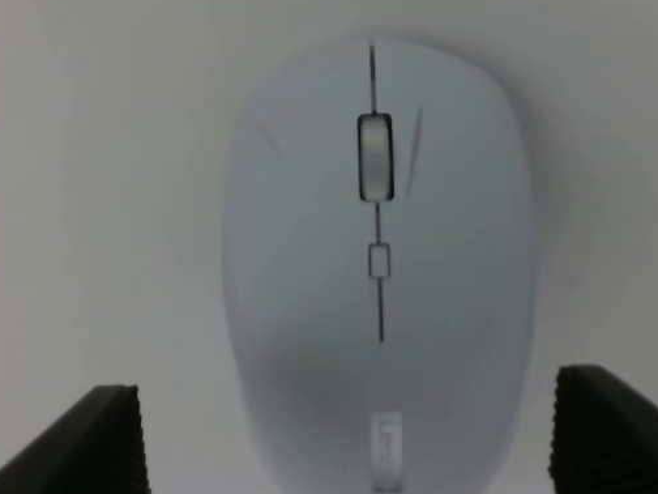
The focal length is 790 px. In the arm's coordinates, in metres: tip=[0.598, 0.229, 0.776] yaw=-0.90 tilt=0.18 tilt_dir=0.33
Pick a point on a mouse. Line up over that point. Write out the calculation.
Mouse: at (377, 271)
Spot straight below the gripper: (360, 344)
Offset right in the picture ≈ 0.004 m
Offset up in the picture ≈ 0.013 m
Picture right, in the arm's axes = (cos(yaw), sin(yaw)) = (cos(-0.90), sin(-0.90)) = (0.622, -0.783)
Picture up, in the arm's axes = (-sin(yaw), cos(yaw)) = (0.783, 0.622)
Move = offset right × picture right + offset up × picture up = 0.004 × (0.622, -0.783) + 0.013 × (0.783, 0.622) = (0.013, 0.005) m
Target = tip + move = (0.598, 0.229) + (0.013, 0.005) = (0.611, 0.234) m
Distance to move = √(0.013² + 0.005²) = 0.014 m
Lined up before the move (within 0.02 m)? 0.014 < 0.02, so yes
